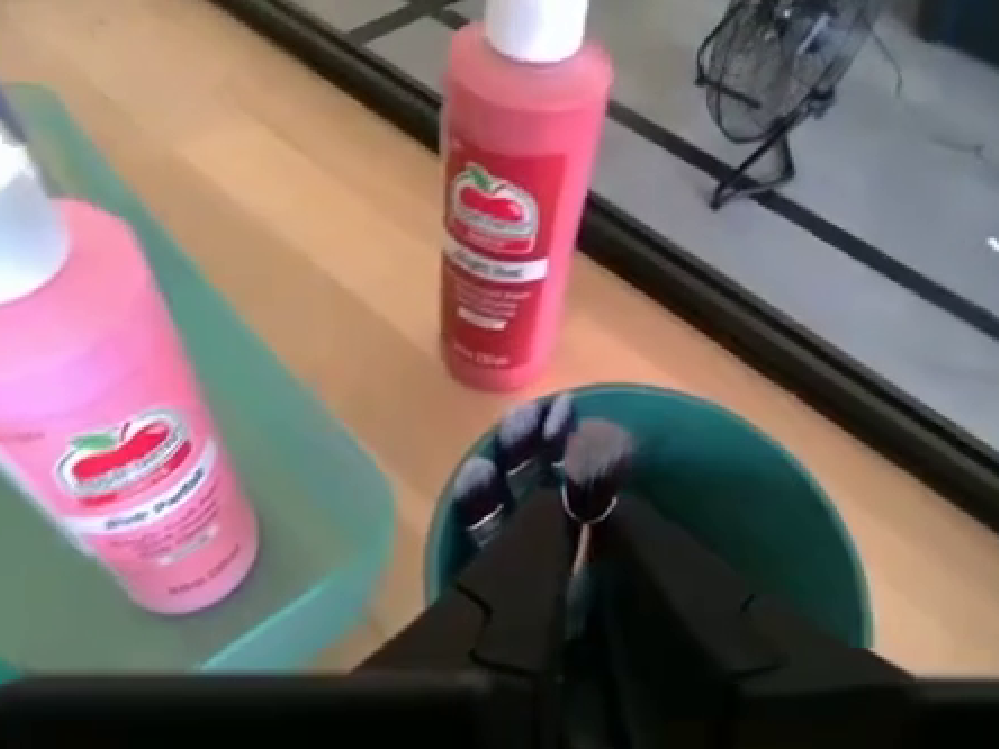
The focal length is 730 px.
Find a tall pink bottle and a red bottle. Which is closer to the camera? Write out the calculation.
Tall pink bottle: pixel (52, 428), depth: about 14.7 cm
Red bottle: pixel (523, 192), depth: about 22.3 cm
Depths: 14.7 < 22.3
Closer: tall pink bottle
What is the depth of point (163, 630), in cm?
24.0
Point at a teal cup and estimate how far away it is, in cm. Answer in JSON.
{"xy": [750, 507], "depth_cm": 16.5}
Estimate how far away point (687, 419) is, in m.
0.164
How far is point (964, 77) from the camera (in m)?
2.156
